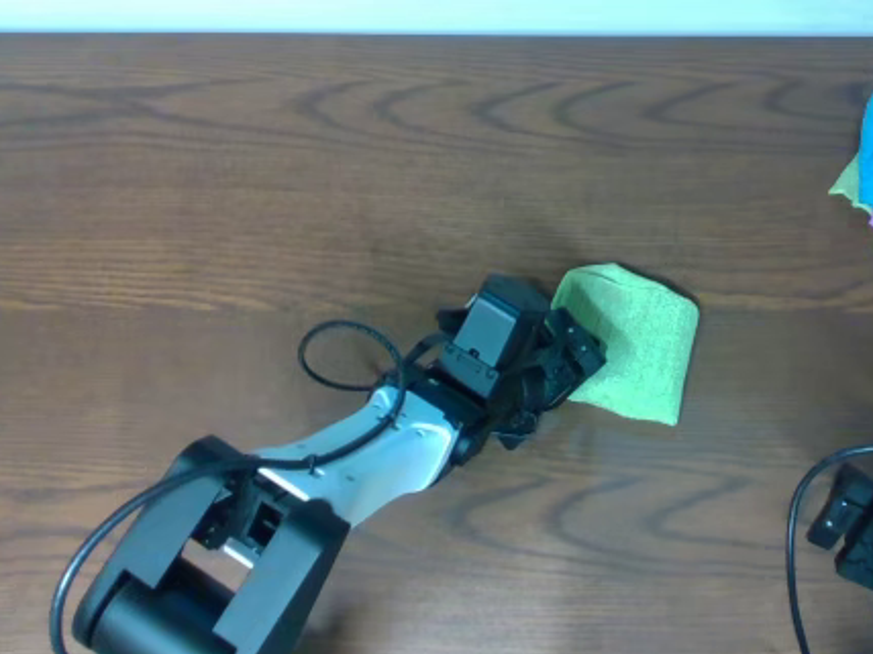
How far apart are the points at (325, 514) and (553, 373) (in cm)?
36.6
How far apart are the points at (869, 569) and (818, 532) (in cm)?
4.4
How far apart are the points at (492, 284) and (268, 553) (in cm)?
31.2
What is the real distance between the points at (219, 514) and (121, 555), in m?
0.05
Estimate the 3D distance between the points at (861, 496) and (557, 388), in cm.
26.8
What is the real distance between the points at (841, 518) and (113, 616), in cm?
48.3
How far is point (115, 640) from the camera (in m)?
0.46
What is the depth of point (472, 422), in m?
0.66
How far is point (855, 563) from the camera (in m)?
0.67
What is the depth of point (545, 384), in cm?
80.9
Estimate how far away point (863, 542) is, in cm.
65.9
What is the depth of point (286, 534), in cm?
45.7
